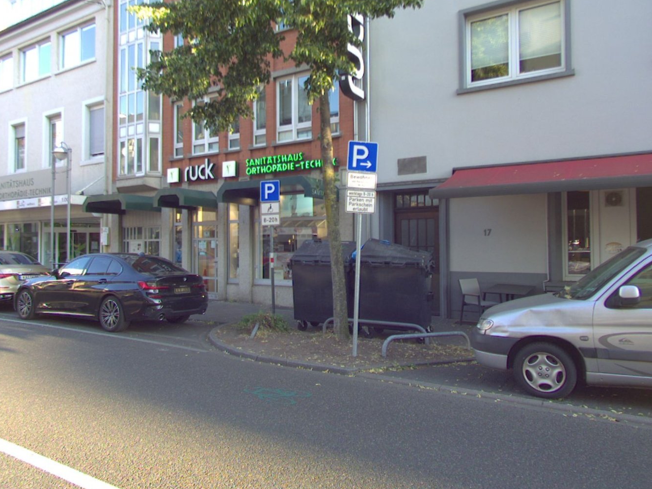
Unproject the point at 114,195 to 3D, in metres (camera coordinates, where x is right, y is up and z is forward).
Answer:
(-6.87, 1.54, 15.34)

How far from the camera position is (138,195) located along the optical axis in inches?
579

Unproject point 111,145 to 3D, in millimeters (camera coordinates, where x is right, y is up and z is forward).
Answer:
(-7115, 3205, 15626)

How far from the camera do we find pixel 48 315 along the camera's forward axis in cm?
962

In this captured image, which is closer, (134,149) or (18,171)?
(134,149)

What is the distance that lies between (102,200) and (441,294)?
31.6ft

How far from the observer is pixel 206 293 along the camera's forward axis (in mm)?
9461

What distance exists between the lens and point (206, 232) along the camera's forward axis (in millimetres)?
15565

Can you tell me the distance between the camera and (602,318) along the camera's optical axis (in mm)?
4951

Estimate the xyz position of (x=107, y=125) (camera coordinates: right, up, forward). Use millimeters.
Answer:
(-7273, 3834, 15701)

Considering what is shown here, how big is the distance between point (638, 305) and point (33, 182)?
55.9ft

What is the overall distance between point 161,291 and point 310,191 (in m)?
3.69

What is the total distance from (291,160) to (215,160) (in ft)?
8.90

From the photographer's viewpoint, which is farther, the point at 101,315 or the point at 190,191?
the point at 190,191

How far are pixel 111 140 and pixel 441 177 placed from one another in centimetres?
1103

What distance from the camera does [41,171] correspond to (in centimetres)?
1756

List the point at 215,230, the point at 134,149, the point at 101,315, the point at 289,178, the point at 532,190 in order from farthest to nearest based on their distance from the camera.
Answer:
the point at 134,149, the point at 215,230, the point at 289,178, the point at 101,315, the point at 532,190

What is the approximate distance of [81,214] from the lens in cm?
1566

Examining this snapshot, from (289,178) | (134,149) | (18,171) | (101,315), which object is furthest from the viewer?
(18,171)

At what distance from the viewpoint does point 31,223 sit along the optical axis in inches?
701

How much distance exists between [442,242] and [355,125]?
10.6 ft

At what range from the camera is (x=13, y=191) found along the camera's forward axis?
643 inches
